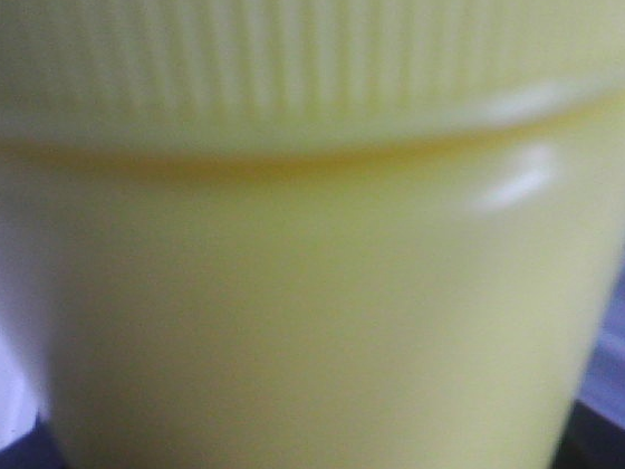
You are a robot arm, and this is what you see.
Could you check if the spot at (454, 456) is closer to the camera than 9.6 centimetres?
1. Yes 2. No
1
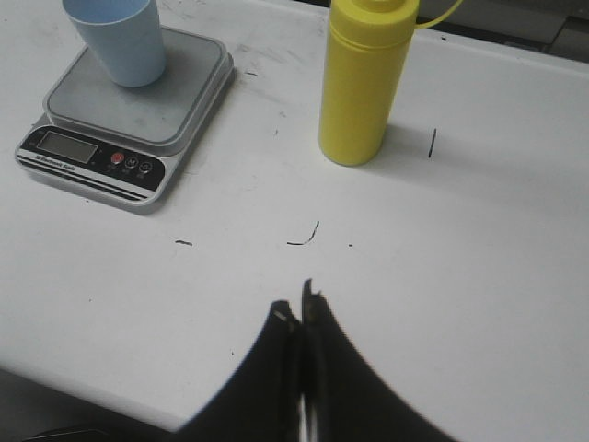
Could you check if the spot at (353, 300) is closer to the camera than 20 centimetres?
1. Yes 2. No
2
